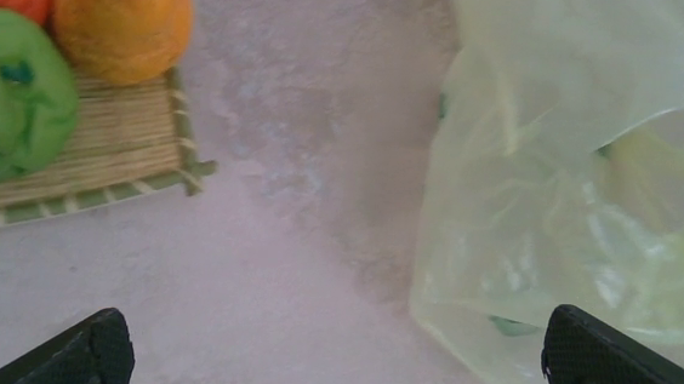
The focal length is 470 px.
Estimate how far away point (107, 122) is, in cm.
24.6
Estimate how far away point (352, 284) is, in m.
0.29
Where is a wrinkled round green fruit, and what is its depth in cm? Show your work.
Location: (11, 82)
Opposite edges: (12, 12), (12, 177)
Apparent size = 177 − 12 = 165 px
Actual size ≈ 6.5 cm
Distance from the camera = focal length × actual size / apparent size = 470 × 6.5 / 165 = 18.5 cm
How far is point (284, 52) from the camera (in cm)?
32.0
